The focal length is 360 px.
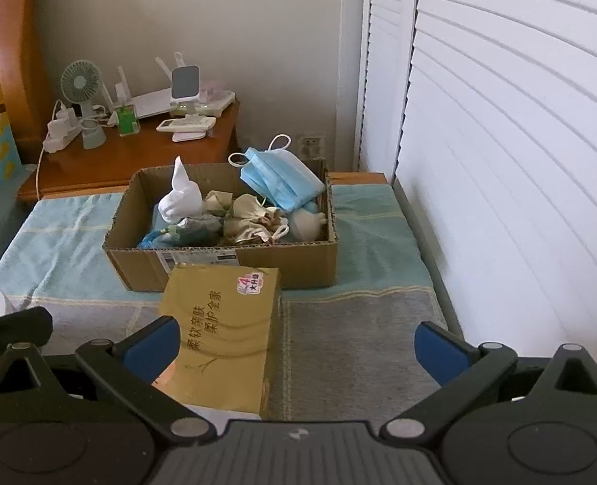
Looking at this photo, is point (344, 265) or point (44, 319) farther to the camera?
point (344, 265)

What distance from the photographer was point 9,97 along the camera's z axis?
647mm

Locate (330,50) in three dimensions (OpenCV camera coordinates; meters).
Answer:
(0.085, -0.506, 0.869)

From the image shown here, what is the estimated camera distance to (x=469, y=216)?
1.028 feet

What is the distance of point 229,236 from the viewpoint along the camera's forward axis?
1.222 feet

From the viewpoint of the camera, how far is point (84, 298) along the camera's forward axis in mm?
356

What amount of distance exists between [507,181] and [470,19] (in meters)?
0.154

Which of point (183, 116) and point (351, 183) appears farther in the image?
point (183, 116)

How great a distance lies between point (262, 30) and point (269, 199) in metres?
0.681

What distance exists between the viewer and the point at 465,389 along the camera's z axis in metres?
0.064

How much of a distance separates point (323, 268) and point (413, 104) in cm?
26.1

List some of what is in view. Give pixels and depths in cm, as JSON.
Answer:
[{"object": "yellow tissue pack", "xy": [223, 338], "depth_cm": 25.4}]

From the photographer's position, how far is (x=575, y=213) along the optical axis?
16.9 centimetres

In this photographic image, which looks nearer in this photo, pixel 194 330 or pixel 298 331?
pixel 194 330

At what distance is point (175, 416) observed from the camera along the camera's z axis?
0.188 feet

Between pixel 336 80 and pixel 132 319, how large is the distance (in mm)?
835

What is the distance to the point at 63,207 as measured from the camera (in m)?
0.482

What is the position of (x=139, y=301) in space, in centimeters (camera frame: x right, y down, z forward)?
(-16.7, 6.2, 35.6)
